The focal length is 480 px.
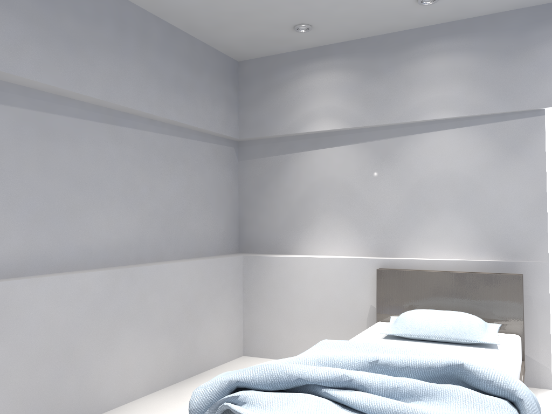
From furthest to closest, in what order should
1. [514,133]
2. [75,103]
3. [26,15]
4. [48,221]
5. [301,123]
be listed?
[301,123] → [514,133] → [75,103] → [48,221] → [26,15]

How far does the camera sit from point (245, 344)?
4298mm

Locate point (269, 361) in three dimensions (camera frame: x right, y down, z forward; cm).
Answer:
(-3, 80, 247)

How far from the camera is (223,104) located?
14.3 ft

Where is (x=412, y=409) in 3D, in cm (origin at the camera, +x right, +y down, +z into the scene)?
(49, 73, 172)

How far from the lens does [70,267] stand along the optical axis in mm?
3009

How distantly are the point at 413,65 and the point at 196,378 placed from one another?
3.00 m

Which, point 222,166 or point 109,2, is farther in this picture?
point 222,166

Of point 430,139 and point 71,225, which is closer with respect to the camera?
point 71,225

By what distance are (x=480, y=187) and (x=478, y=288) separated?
0.77m

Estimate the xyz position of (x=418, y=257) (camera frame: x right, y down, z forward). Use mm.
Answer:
(1147, 406, 3847)

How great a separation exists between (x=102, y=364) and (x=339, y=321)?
6.19 ft

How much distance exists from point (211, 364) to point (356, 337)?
136 cm

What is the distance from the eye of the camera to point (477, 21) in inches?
143

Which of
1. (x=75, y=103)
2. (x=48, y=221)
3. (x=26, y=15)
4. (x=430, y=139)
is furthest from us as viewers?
(x=430, y=139)

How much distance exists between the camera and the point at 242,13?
355 centimetres

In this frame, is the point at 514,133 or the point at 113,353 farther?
the point at 514,133

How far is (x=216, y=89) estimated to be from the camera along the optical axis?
426cm

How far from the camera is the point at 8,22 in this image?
2.54 metres

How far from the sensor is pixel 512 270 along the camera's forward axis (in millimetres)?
3493

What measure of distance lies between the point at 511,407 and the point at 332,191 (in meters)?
2.56

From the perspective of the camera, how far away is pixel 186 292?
3695 millimetres

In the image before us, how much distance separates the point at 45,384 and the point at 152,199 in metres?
1.47
